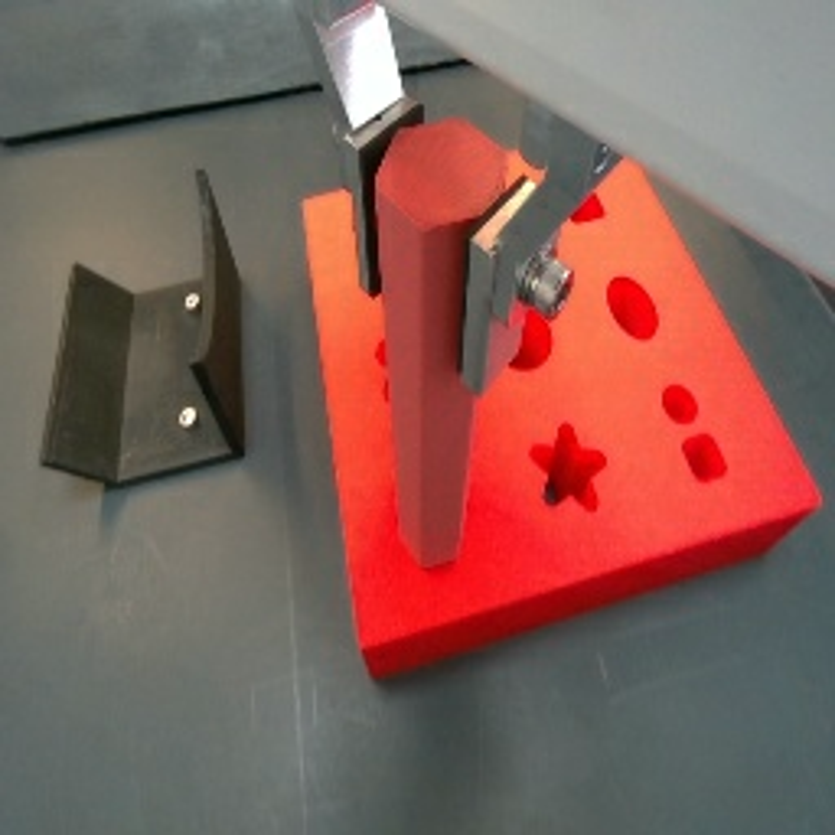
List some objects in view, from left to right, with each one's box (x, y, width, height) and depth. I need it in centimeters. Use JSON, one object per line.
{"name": "black metal bracket", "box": [42, 173, 203, 313], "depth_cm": 33.5}
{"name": "red block with holes", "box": [303, 163, 516, 512], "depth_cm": 25.7}

